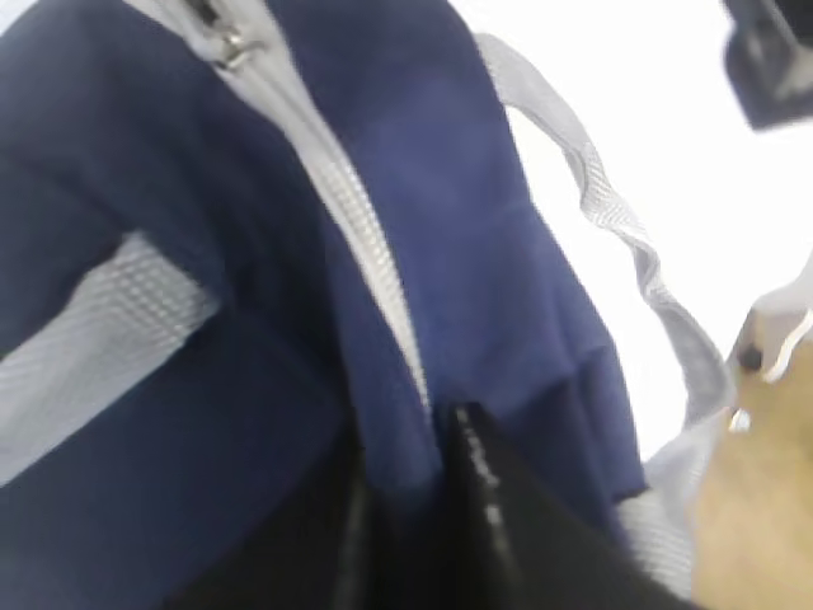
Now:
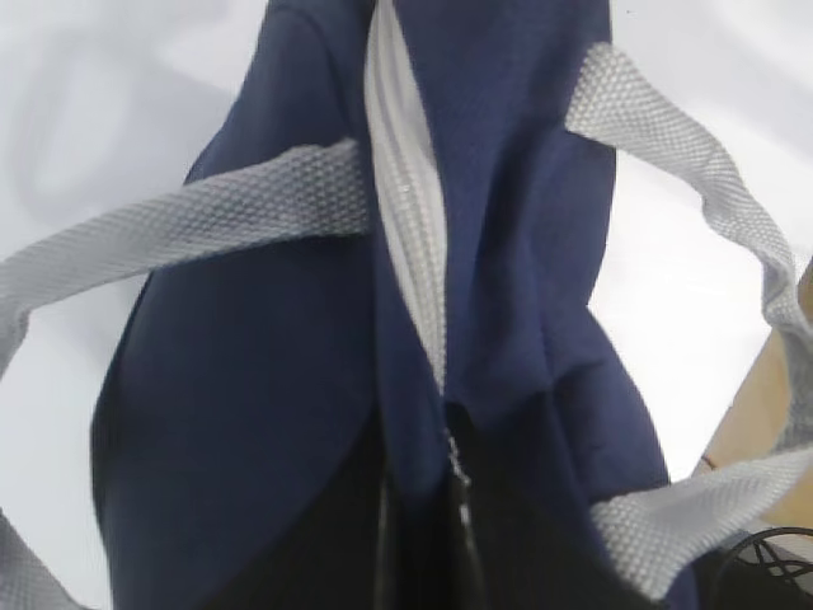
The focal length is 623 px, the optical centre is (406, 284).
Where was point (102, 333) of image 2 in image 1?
out of view
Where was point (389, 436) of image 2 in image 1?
on the gripper
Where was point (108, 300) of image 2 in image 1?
out of view
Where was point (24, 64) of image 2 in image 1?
out of view
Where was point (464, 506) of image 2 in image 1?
on the gripper
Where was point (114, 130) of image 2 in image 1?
out of view
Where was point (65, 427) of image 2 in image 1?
out of view
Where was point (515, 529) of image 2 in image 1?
on the gripper
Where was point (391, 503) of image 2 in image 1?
on the gripper
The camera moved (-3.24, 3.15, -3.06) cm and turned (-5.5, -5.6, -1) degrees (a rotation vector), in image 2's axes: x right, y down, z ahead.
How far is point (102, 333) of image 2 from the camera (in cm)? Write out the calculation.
In image 1: out of view, so can't triangulate
Estimated depth ≈ 29.7 cm
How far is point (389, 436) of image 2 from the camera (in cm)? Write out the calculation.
In image 1: it moves with the camera, so can't triangulate
Estimated depth ≈ 9.8 cm
